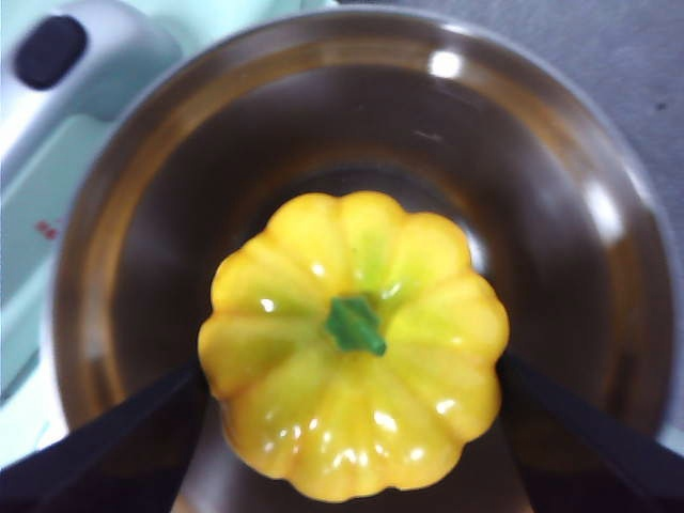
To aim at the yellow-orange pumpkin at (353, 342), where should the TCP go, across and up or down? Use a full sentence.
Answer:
Pointing the fingers straight at the yellow-orange pumpkin at (353, 342) calls for a shift of 0 cm left and 2 cm up.
